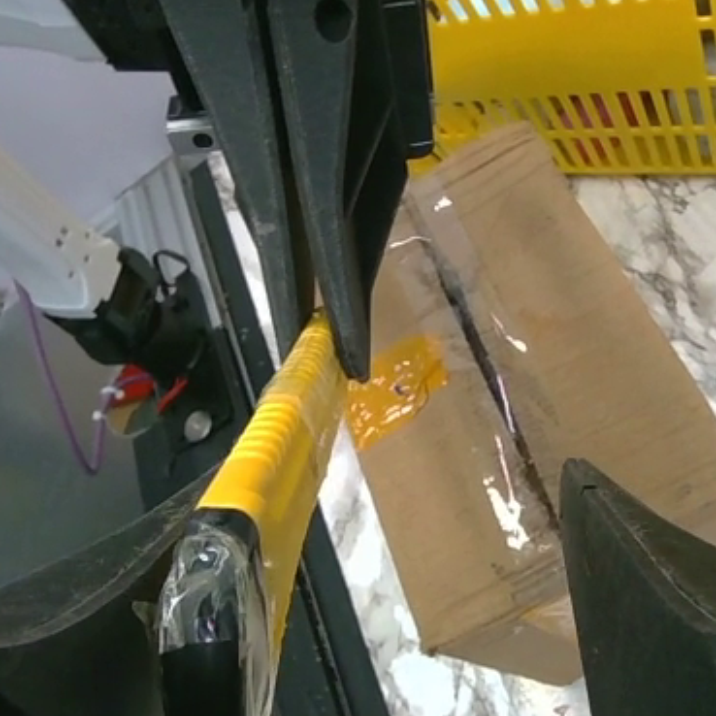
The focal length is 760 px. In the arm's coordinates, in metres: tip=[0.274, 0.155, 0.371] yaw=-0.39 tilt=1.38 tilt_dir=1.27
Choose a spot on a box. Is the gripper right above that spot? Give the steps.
Box: at (520, 354)
Going straight down, the gripper lands at: (685, 673)
Gap right in the picture ≈ -0.029 m
Gap up in the picture ≈ 0.126 m
Picture right, in the arm's axes = (cos(yaw), sin(yaw)) = (cos(-0.39), sin(-0.39)) = (0.925, -0.380)
Picture up, in the arm's axes = (-sin(yaw), cos(yaw)) = (0.380, 0.925)
Move = gap right × picture right + gap up × picture up = -0.029 × (0.925, -0.380) + 0.126 × (0.380, 0.925) = (0.021, 0.128) m
New position = tip + move = (0.274, 0.155) + (0.021, 0.128) = (0.295, 0.283) m
Length of the move = √(0.021² + 0.128²) = 0.130 m
Lined up (within 0.02 m)? 0.130 ≥ 0.02, so no
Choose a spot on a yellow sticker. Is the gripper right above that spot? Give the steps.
Yellow sticker: at (408, 371)
Going straight down, the gripper lands at: (685, 673)
Gap right in the picture ≈ -0.089 m
Gap up in the picture ≈ 0.131 m
Picture right, in the arm's axes = (cos(yaw), sin(yaw)) = (cos(-0.39), sin(-0.39)) = (0.925, -0.380)
Picture up, in the arm's axes = (-sin(yaw), cos(yaw)) = (0.380, 0.925)
Move = gap right × picture right + gap up × picture up = -0.089 × (0.925, -0.380) + 0.131 × (0.380, 0.925) = (-0.033, 0.155) m
New position = tip + move = (0.274, 0.155) + (-0.033, 0.155) = (0.241, 0.310) m
Length of the move = √((-0.033)² + 0.155²) = 0.158 m
Lined up (within 0.02 m)? 0.158 ≥ 0.02, so no
